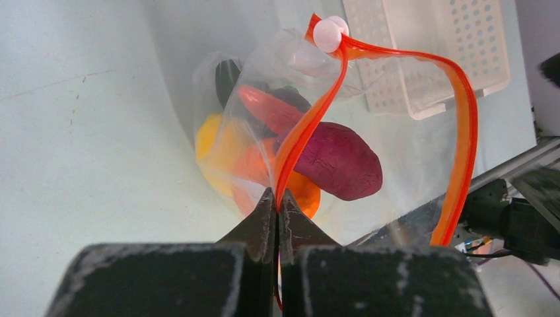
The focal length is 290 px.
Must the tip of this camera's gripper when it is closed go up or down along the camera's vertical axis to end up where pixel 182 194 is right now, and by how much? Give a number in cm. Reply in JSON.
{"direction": "down", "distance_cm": 2.3}

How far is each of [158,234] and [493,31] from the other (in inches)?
21.25

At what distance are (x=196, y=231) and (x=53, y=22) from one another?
0.866 feet

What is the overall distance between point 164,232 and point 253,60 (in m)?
0.232

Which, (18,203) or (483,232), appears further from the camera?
(483,232)

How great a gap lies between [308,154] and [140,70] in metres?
0.230

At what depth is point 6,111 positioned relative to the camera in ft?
0.891

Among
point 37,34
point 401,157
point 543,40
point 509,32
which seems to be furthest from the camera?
point 543,40

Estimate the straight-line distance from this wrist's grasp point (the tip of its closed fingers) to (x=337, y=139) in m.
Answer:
0.078

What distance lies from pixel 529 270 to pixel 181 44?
0.776 metres

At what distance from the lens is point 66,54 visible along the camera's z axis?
0.287 metres

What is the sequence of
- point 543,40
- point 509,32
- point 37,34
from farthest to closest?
1. point 543,40
2. point 509,32
3. point 37,34

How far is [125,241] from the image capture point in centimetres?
31.4

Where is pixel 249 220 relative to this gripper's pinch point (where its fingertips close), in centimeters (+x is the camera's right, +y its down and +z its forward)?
(-0.9, 0.2, -5.1)

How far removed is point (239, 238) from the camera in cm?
8.4

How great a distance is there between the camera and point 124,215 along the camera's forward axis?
0.313m

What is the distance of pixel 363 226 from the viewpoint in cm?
43.3

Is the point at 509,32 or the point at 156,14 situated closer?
the point at 156,14

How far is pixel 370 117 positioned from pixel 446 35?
0.676 feet

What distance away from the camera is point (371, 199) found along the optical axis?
1.429ft

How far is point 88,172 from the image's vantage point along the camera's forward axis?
0.979 ft

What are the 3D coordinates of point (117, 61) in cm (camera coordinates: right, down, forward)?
(-17.7, -10.5, 30.4)

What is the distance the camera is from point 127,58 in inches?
12.10

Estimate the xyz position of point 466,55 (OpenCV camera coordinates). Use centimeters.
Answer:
(30.0, -16.8, 45.7)

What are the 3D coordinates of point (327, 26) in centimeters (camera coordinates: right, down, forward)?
(2.2, -6.5, 14.0)

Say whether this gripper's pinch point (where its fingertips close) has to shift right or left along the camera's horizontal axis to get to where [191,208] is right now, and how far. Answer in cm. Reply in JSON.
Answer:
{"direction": "left", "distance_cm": 10.6}

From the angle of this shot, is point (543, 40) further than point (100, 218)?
Yes
